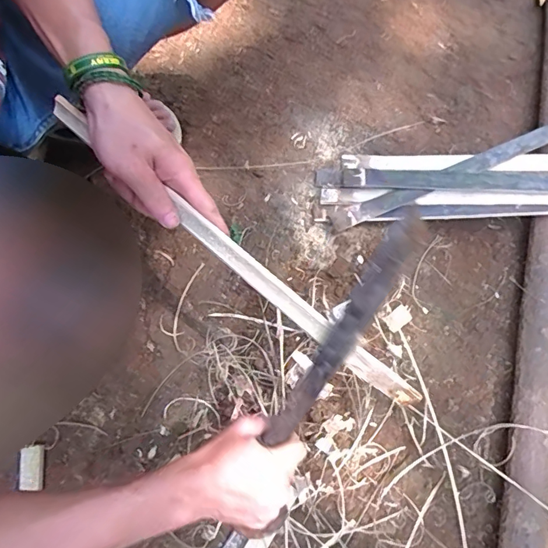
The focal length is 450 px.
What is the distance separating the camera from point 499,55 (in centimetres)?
80.5

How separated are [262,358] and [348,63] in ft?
1.754

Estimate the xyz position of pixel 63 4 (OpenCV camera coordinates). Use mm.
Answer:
(-165, -211, 353)

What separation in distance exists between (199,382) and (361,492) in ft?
0.916

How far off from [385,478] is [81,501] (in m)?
0.427

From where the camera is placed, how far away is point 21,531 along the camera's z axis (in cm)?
34.5

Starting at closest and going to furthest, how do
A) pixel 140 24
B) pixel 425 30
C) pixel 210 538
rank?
pixel 140 24 → pixel 210 538 → pixel 425 30

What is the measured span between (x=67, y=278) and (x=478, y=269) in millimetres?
635

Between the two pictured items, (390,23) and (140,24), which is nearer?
(140,24)

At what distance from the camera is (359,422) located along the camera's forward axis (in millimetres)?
647

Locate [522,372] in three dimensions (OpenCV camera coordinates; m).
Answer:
(0.354, 0.140, 0.641)

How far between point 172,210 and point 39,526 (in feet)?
0.906

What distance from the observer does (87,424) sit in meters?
0.636

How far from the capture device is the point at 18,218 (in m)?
0.663

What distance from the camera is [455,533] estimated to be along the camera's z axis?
24.73 inches

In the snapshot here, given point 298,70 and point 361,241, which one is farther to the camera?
point 298,70

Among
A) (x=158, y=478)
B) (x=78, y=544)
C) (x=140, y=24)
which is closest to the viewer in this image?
(x=78, y=544)

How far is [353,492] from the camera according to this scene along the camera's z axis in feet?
2.101

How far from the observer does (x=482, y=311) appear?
0.700 m

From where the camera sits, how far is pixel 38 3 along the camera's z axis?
14.09 inches

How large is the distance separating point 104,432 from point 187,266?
0.866 ft

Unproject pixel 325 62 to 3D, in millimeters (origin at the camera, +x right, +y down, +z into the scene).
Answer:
(90, -373, 794)
